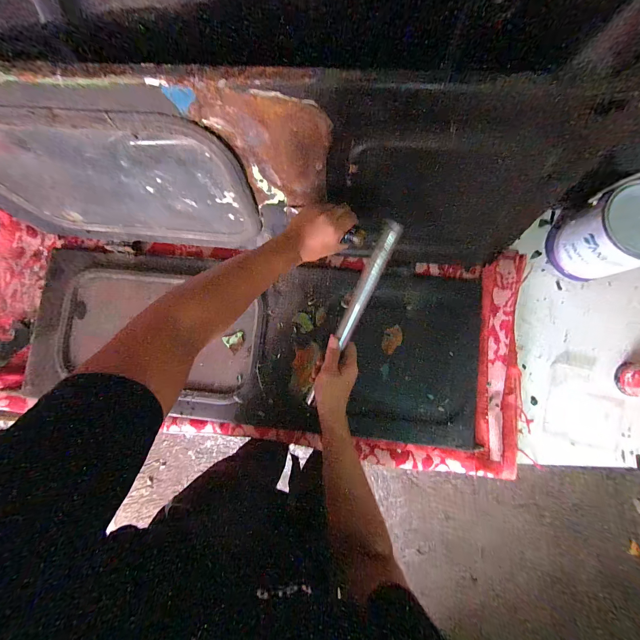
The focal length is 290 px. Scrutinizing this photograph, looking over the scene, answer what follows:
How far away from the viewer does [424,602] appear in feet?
3.851

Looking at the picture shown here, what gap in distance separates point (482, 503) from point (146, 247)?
1.517 metres

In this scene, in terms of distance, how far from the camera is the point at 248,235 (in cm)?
57.3

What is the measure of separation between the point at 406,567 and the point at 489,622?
386mm

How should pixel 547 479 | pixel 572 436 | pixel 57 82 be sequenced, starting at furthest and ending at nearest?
pixel 547 479, pixel 572 436, pixel 57 82

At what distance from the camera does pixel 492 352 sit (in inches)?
24.33

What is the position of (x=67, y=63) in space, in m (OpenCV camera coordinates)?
(-0.270, -0.274, 0.313)

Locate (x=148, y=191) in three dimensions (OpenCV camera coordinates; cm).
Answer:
(-28.8, -21.6, 49.3)

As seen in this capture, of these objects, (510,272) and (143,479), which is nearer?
(510,272)

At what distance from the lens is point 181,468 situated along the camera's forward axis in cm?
128.4

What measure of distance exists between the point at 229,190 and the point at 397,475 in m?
1.263

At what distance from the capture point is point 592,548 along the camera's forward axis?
3.817 ft

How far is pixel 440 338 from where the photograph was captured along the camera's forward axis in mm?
629

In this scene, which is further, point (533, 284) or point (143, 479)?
point (143, 479)

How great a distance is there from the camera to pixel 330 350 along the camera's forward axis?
1.563 ft

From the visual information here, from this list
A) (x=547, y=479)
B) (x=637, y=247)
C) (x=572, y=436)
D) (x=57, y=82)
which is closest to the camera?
(x=57, y=82)

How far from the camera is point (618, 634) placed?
1.104m

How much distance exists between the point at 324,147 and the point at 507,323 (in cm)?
50.1

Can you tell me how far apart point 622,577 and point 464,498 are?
64.4 cm

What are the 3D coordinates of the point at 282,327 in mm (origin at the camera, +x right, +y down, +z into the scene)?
(-82, 17, 646)

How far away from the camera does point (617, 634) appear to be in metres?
1.103

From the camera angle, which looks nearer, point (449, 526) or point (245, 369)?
point (245, 369)

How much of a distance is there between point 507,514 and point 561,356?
95.9cm
